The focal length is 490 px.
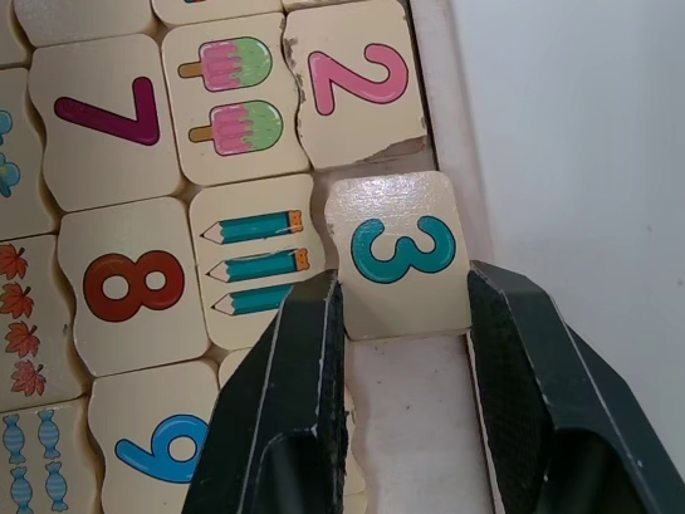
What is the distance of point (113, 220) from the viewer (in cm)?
10.5

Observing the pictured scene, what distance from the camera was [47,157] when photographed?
10.5 centimetres

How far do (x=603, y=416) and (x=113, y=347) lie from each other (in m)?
0.093

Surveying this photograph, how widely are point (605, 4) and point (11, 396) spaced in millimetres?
160

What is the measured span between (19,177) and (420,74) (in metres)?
0.090

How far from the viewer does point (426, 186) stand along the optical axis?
0.100m

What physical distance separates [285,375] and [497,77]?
3.32 inches

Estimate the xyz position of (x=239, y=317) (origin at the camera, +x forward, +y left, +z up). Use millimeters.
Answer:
(106, 22, -13)

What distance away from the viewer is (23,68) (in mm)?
105

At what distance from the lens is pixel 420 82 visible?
0.363 ft

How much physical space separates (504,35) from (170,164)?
3.18 inches

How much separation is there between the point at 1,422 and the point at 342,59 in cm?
10.7

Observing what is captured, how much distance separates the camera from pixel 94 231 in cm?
10.5

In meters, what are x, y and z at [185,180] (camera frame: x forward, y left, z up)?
(0.106, 0.034, 0.016)

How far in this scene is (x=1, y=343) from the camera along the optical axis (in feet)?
0.346

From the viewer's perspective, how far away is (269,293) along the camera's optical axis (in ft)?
0.349

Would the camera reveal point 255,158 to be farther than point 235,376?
Yes

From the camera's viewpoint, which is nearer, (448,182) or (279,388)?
(279,388)

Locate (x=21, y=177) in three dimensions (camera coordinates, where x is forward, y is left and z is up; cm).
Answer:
(10.5, 6.8, 1.7)

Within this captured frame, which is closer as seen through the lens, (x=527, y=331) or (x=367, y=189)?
(x=527, y=331)

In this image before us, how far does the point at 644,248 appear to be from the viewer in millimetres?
113
